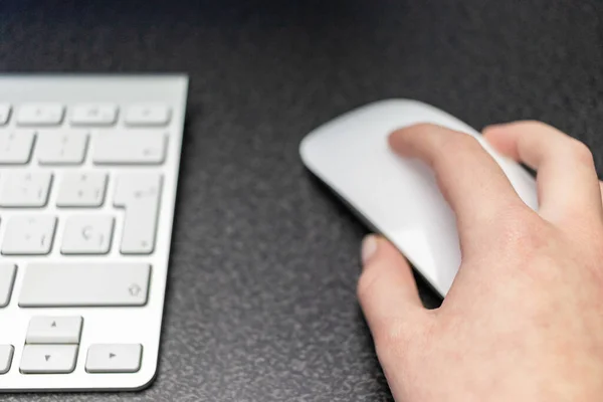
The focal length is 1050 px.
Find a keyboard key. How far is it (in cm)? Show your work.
Pixel: (84, 284)
Endpoints: (21, 286), (148, 282)
Apparent span = sqrt((148 - 21)^2 + (286 - 282)^2) = 127 px
Actual span ≈ 4.2 cm
Distance from the camera = focal length * actual span / apparent span = 1050 * 4.2 / 127 = 34.7 cm
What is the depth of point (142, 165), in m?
0.38
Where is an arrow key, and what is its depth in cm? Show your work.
Pixel: (114, 358)
Endpoints: (85, 360), (141, 356)
Apparent span = sqrt((141 - 85)^2 + (360 - 356)^2) = 56 px
Actual span ≈ 1.8 cm
Distance from the camera = focal length * actual span / apparent span = 1050 * 1.8 / 56 = 33.8 cm
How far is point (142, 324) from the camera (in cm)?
34.2
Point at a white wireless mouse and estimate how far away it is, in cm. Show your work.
Pixel: (398, 182)
Endpoints: (326, 124), (458, 244)
Apparent span = sqrt((458 - 326)^2 + (244 - 124)^2) = 178 px
Actual span ≈ 6.3 cm
Distance from the camera = focal length * actual span / apparent span = 1050 * 6.3 / 178 = 37.2 cm
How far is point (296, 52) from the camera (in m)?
0.43
